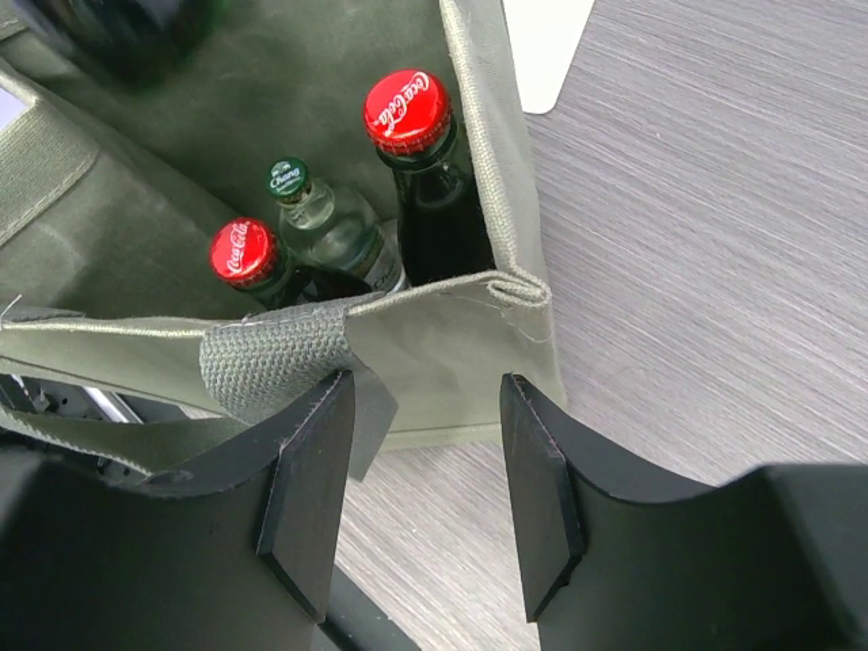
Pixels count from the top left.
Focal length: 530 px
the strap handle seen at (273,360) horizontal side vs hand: Left
